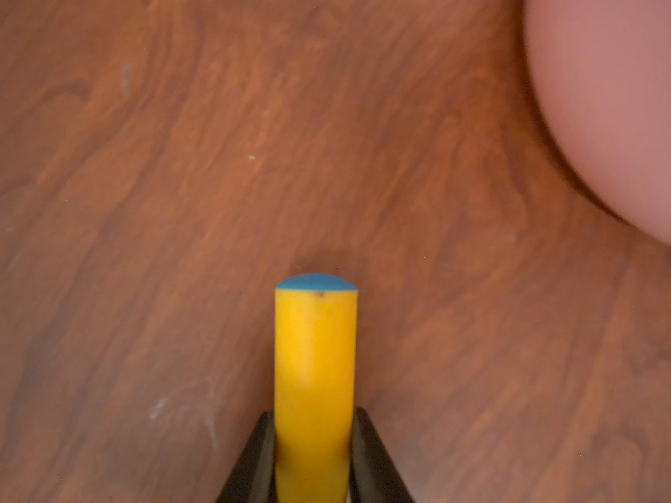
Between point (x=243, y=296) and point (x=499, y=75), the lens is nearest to point (x=243, y=296).
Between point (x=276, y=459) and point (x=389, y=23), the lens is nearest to point (x=276, y=459).
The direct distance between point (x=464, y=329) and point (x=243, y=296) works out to 3.3 inches.
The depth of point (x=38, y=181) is 3.6 inches.
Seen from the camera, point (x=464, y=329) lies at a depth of 4.4 inches.
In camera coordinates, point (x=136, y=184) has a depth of 3.8 inches.
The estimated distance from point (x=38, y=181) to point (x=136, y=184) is 1.3 inches.
